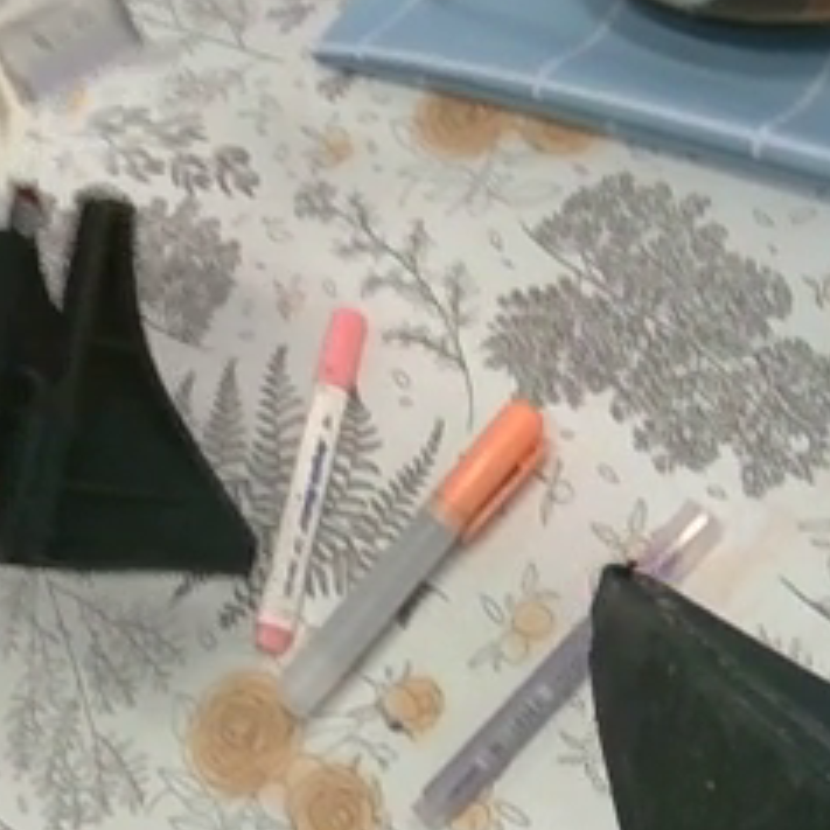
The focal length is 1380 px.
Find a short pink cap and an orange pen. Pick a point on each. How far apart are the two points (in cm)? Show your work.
Short pink cap: pixel (348, 327), depth: about 48.3 cm
Orange pen: pixel (502, 457), depth: about 41.7 cm
Offset in the image plane: about 6.0 cm
Depth offset = 48.3 - 41.7 = 6.6 cm
Total distance = sqrt(offset in the image plane^2 + depth offset^2) = sqrt(6.0^2 + 6.6^2) = 8.9 cm
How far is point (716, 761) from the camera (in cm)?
11.1
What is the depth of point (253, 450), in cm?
48.4
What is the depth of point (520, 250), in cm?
46.9
